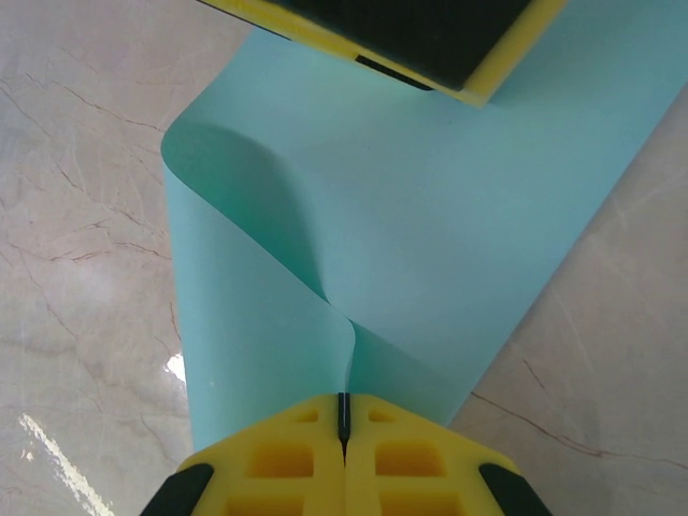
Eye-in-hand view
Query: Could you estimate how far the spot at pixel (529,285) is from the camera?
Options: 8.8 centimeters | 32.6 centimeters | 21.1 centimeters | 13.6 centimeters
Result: 8.8 centimeters
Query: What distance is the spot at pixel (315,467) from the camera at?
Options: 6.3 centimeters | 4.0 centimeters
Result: 6.3 centimeters
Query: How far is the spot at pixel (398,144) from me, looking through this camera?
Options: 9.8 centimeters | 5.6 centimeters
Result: 9.8 centimeters
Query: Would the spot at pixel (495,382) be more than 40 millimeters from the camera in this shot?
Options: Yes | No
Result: Yes
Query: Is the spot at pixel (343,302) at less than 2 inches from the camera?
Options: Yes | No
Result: No
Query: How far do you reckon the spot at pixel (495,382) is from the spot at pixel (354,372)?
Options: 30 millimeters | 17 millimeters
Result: 30 millimeters
